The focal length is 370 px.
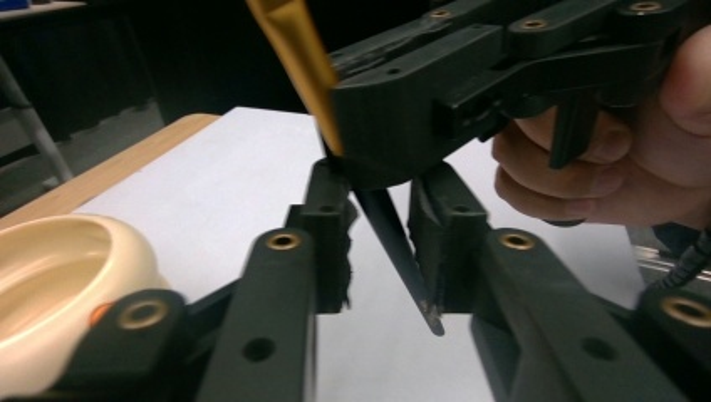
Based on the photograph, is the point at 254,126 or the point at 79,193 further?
the point at 254,126

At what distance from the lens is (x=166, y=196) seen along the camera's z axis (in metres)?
0.38

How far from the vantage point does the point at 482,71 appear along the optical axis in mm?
89

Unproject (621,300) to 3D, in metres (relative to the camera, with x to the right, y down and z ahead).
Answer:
(0.189, 0.071, 0.257)

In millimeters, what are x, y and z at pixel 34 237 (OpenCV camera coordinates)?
(-168, 19, 189)

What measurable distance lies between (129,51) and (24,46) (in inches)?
21.82

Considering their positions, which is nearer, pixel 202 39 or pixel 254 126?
pixel 254 126

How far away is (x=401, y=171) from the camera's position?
0.08 metres

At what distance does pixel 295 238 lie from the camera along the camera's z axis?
74 mm

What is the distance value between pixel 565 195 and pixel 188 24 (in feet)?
4.38

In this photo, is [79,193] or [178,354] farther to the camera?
[79,193]

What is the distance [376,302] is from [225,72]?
1.17 m

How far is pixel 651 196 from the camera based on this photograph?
154 millimetres

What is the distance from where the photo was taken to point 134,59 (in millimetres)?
2238

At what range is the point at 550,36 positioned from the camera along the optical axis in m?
0.09

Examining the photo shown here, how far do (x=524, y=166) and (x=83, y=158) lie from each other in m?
2.26

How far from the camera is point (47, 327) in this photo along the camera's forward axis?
0.13m

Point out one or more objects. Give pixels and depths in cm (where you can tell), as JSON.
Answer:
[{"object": "cup", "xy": [49, 277], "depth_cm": 20.3}, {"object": "dark pointed handle", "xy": [398, 252]}]
